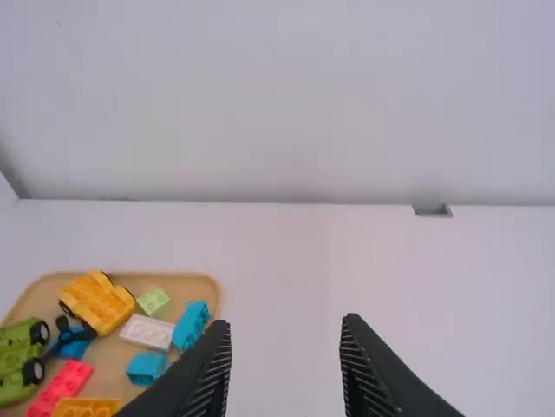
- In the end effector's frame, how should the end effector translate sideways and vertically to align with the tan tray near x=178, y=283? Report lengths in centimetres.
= 15.0 left / 22.6 down
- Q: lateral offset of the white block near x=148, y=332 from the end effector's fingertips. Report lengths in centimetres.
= 16.5 left
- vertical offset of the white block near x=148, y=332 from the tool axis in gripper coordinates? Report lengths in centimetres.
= 23.7 down
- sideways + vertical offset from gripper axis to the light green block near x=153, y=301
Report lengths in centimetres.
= 16.9 left / 22.0 down
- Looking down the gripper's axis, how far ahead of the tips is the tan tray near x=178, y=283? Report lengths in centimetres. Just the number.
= 31.1
